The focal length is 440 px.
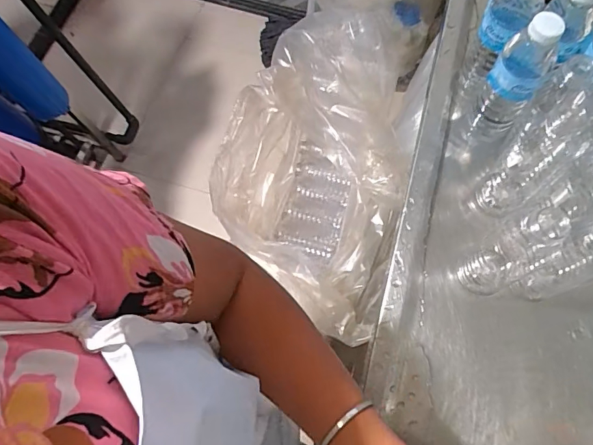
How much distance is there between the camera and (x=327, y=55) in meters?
0.908

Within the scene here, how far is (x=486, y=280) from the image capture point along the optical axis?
0.498m

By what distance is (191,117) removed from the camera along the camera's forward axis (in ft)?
5.926

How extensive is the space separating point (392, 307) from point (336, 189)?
22.89 inches

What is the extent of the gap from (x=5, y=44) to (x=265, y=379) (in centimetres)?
93.4

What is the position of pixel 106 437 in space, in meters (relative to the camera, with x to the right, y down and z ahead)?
(-0.086, 0.098, 0.205)

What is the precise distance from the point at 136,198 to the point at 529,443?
0.458 meters

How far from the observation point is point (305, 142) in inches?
41.26

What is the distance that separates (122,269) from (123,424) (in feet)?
0.265

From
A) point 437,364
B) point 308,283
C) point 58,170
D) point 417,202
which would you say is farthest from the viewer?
point 308,283

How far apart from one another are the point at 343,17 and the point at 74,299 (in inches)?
33.31

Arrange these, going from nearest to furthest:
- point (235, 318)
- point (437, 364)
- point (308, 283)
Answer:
point (235, 318) → point (437, 364) → point (308, 283)

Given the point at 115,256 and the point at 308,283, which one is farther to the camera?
the point at 308,283

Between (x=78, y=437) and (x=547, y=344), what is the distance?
1.520ft

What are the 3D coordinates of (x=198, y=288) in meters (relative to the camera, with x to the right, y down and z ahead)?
(-0.078, 0.053, 0.360)

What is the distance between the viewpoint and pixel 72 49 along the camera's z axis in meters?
1.234

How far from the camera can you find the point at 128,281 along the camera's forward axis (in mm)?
256

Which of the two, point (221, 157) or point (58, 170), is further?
point (221, 157)

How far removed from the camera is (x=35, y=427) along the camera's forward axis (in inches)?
7.18

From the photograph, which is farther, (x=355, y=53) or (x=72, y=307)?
(x=355, y=53)

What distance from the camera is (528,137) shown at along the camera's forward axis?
18.97 inches

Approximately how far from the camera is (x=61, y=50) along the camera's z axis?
4.064ft

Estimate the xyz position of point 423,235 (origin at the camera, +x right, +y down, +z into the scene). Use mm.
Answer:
(155, 15, 520)
